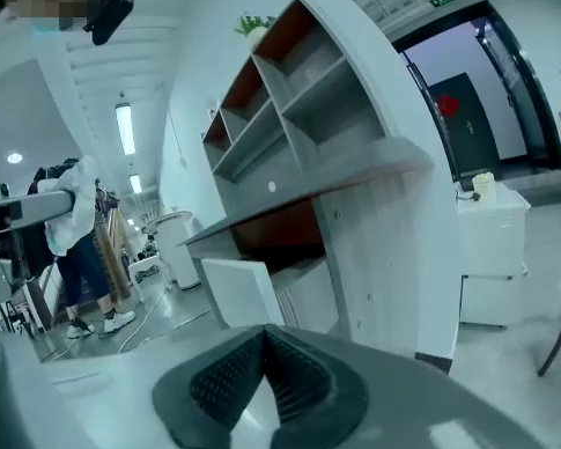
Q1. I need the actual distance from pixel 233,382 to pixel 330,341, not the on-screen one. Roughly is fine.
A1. about 0.06 metres

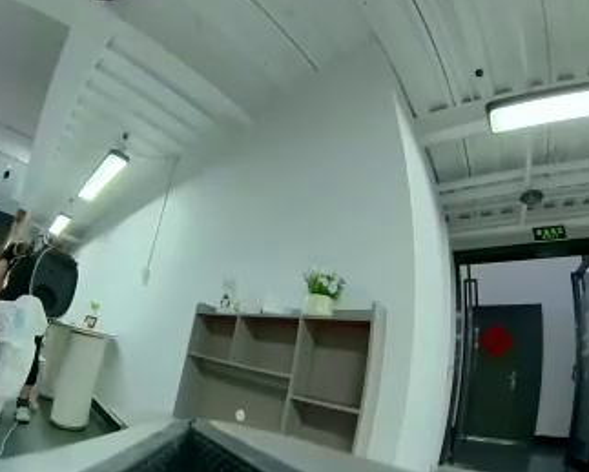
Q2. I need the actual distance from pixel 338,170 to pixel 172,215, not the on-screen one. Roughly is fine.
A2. about 1.45 metres

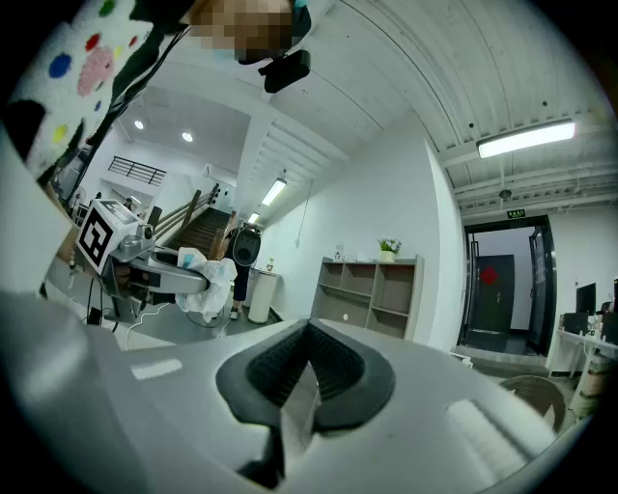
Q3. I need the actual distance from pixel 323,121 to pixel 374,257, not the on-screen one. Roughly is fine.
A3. about 1.72 metres

